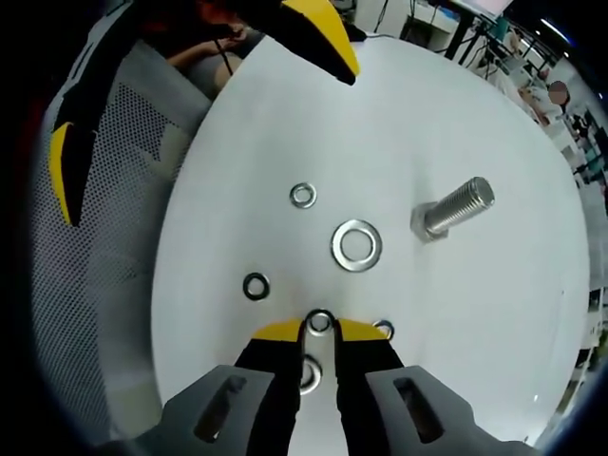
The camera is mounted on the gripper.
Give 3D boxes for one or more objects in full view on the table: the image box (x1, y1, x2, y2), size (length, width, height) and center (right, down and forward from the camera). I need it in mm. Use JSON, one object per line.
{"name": "silver metal bolt", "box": [410, 177, 495, 242], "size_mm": [25, 24, 67], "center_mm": [90, -9, 105]}

